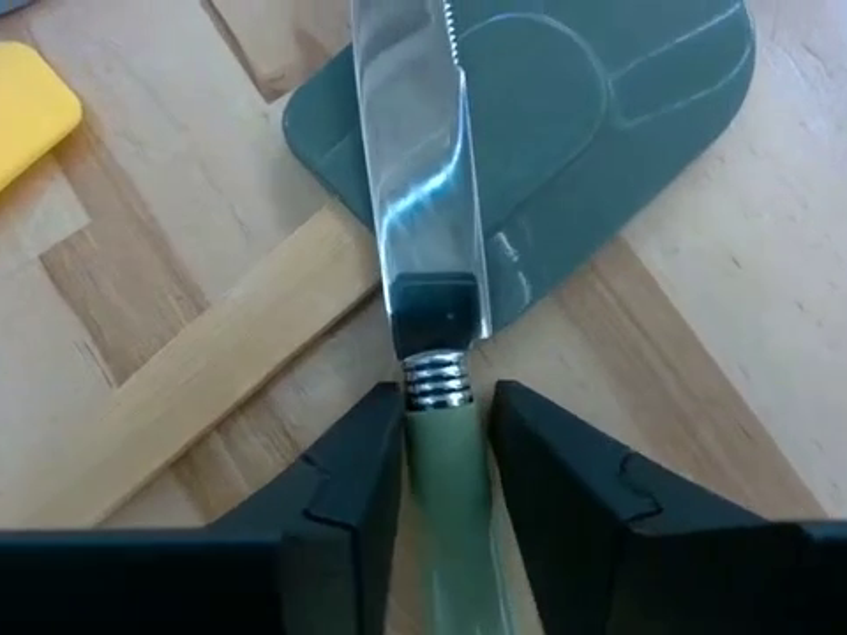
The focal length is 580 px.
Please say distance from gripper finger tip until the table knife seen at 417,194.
4.3cm
